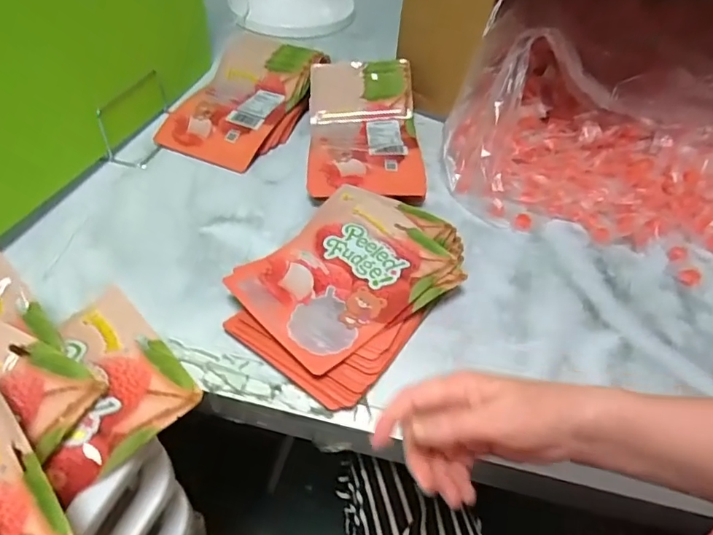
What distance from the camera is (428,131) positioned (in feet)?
2.86

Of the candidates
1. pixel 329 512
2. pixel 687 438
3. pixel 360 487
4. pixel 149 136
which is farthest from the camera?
pixel 329 512

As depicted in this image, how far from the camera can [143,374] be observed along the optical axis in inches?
15.47

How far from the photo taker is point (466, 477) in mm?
401

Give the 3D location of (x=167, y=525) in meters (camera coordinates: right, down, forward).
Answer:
(-0.160, 0.217, 0.446)

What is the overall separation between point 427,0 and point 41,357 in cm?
68.0

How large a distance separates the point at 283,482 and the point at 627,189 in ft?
2.69

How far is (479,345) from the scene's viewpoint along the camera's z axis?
574 mm

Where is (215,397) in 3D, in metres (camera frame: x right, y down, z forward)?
(-0.136, 0.126, 0.512)

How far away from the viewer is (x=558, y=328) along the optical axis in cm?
59.4

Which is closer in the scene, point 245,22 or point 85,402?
point 85,402

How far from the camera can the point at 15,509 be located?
306 millimetres

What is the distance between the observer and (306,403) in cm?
51.1

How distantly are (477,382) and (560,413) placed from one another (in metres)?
0.06

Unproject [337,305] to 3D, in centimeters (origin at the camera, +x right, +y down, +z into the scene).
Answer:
(-2.0, 4.1, 56.1)

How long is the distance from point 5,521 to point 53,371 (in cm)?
10.4

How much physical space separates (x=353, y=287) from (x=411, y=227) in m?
0.12

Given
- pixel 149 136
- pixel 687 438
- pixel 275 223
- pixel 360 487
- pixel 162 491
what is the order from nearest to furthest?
pixel 687 438 < pixel 162 491 < pixel 360 487 < pixel 275 223 < pixel 149 136

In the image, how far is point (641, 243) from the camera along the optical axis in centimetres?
70.2

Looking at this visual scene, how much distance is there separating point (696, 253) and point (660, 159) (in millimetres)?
138

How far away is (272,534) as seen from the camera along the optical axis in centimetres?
100.9

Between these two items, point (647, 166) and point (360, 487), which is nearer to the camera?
point (360, 487)

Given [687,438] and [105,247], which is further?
[105,247]
